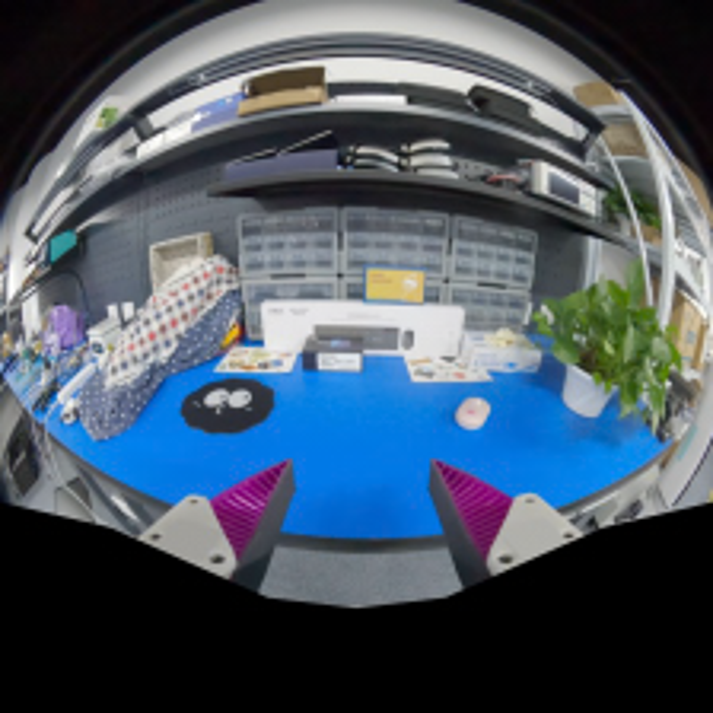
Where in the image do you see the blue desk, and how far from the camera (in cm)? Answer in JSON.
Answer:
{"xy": [351, 453], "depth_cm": 42.8}

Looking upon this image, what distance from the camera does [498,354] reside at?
2.149 ft

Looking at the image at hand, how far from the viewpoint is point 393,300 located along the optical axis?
687mm

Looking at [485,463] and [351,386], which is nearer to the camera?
[485,463]

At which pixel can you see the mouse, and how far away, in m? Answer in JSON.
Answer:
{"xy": [472, 412], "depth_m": 0.472}

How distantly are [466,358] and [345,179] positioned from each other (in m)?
0.532

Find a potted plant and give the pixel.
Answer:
(603, 338)

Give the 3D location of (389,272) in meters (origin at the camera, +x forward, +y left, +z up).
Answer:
(0.657, -0.080, 0.203)

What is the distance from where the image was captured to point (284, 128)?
0.643m

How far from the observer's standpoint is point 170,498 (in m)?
0.302

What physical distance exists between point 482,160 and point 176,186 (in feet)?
3.611

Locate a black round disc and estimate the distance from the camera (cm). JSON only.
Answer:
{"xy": [227, 405], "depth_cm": 52.5}

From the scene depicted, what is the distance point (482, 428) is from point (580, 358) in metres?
0.349

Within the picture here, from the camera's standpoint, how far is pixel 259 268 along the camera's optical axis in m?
0.730

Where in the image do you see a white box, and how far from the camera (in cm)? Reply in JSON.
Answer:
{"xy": [358, 329], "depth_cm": 72.3}

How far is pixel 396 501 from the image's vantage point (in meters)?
0.343

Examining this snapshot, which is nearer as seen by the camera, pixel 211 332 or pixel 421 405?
pixel 421 405

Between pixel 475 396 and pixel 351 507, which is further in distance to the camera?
pixel 475 396

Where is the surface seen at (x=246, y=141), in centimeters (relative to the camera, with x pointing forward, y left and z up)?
(67.5, 37.7, 73.0)

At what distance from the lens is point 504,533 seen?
7.1 centimetres

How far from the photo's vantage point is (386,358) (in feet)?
2.433

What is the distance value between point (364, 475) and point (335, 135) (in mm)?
928
